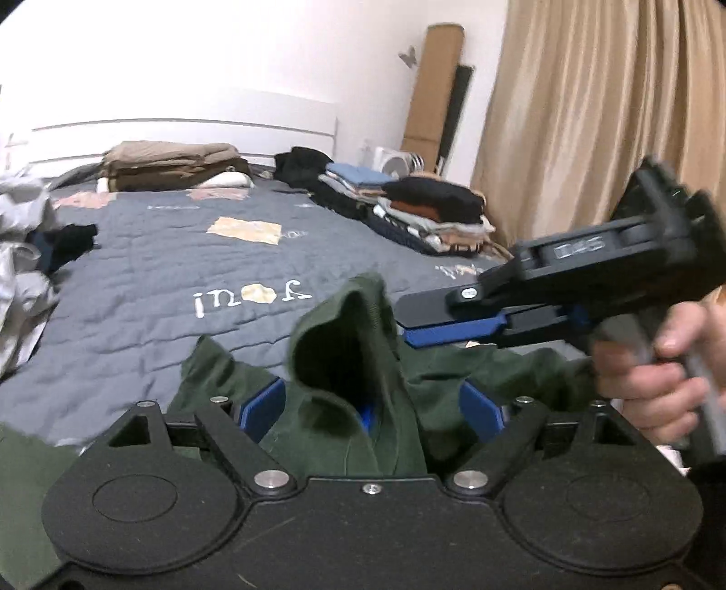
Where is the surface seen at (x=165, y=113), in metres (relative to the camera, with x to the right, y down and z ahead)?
(-0.982, -0.873, 1.206)

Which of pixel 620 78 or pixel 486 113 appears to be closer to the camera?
pixel 620 78

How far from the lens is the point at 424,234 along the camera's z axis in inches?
37.25

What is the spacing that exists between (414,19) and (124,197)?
2121 mm

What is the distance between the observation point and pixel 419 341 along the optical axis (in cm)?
18.2

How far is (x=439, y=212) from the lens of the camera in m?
0.939

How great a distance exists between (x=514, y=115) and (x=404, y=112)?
823mm

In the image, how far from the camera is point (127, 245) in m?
0.586

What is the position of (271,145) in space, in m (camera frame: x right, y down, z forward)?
(-0.536, -0.807, 1.612)

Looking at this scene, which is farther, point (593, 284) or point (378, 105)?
point (378, 105)

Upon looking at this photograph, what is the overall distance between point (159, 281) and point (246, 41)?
155.1 centimetres

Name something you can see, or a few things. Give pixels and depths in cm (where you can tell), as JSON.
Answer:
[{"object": "dark green garment", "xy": [344, 363]}, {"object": "beige curtain", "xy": [590, 114], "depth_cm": 115.3}, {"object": "grey quilt", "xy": [158, 272], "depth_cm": 50.3}]

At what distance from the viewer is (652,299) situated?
0.432 ft

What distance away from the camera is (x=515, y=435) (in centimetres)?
7.6

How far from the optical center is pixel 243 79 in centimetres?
137.7

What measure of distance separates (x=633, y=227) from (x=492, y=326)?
3.73 inches

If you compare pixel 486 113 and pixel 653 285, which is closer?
pixel 653 285

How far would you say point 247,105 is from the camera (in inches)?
56.76
